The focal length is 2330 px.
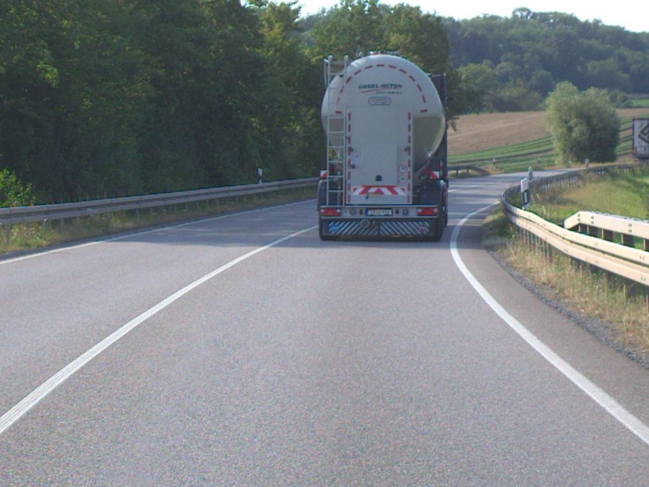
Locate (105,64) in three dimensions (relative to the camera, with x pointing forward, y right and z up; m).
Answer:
(66.53, -6.28, 5.10)

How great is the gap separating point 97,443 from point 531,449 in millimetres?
2299

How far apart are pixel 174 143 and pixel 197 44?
4888 millimetres

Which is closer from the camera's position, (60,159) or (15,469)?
(15,469)

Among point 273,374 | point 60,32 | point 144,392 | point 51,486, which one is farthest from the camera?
point 60,32

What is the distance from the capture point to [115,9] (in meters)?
68.7

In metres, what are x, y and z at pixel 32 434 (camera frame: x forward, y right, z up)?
(12.63, -1.59, -1.03)

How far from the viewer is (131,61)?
219ft

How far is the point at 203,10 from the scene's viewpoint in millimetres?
73082

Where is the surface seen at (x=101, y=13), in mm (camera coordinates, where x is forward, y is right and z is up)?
(56306, -5424, 5531)

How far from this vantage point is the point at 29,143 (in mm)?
63356

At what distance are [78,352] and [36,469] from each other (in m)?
6.59

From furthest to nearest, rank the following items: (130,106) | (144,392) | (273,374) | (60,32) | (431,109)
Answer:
(130,106)
(60,32)
(431,109)
(273,374)
(144,392)

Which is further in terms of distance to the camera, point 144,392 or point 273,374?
point 273,374

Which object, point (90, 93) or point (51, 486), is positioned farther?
point (90, 93)

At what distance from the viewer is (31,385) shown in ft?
50.2

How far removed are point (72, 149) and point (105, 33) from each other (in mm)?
3385

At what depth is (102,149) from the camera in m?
66.1

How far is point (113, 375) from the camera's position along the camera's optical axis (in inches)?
631

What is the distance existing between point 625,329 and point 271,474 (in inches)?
419

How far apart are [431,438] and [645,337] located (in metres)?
7.90

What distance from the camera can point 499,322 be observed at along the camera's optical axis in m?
22.0

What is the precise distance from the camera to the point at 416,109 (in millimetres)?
46501
